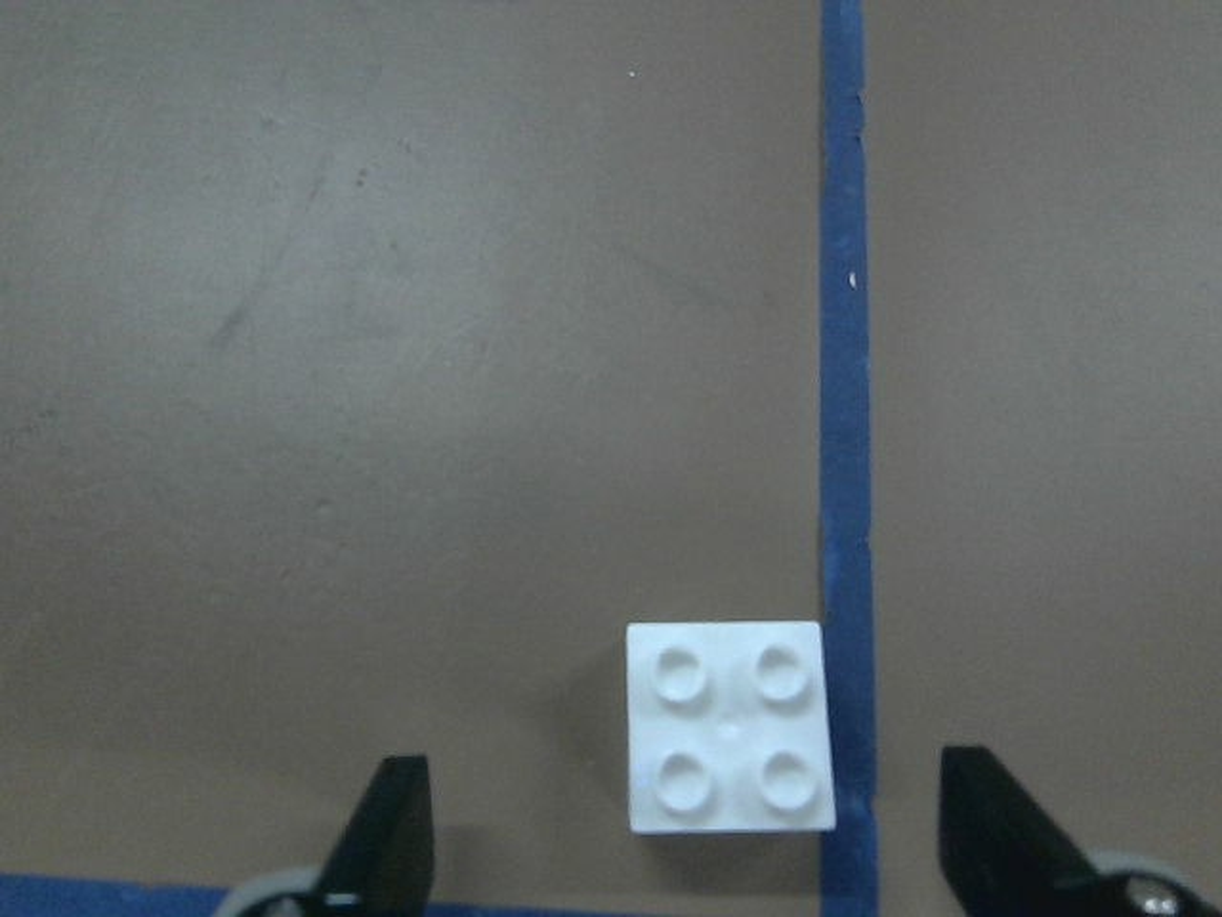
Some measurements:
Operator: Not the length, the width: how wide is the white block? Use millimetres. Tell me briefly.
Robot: The white block measures 31 millimetres across.
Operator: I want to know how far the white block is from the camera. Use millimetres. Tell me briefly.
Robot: The camera sees the white block at a depth of 140 millimetres.
